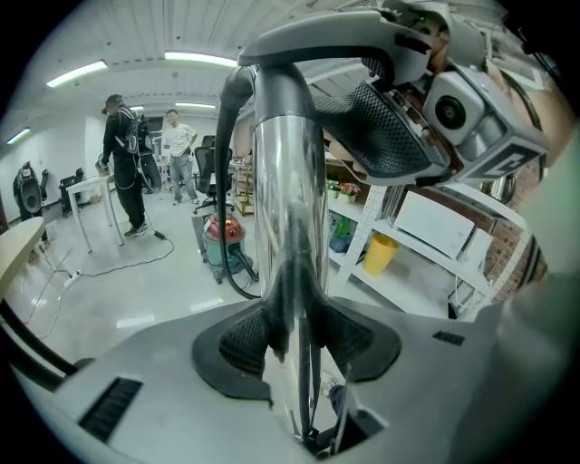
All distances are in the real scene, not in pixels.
The straight-line distance between pixel (206,257) and pixel (343,286) is 116.7 cm.
Comparing pixel (200,153) with pixel (206,257), the nearer to the camera is pixel (206,257).
The extra depth of pixel (237,196) over pixel (343,286) is 142.2 cm.
Between pixel (370,295) and pixel (410,263), the one that comes first in depth is pixel (370,295).
Along the camera's viewing axis, pixel (188,291) is 77.3 cm out.
